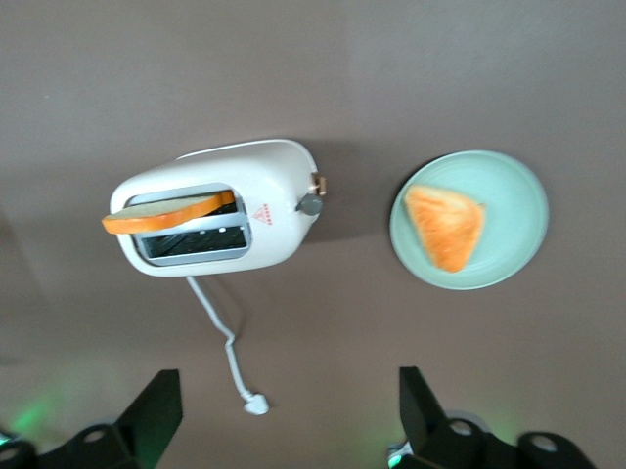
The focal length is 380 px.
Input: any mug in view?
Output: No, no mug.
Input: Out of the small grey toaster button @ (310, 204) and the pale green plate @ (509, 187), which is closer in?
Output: The small grey toaster button
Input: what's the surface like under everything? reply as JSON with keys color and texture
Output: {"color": "grayish brown", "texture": "smooth"}
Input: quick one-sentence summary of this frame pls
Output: A white toy-like toaster with a slice of bread in one slot sits beside a pale green plate holding a triangular piece of toast, with black gripper fingers at the bottom edge.
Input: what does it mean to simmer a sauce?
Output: Cook it gently just below boiling.
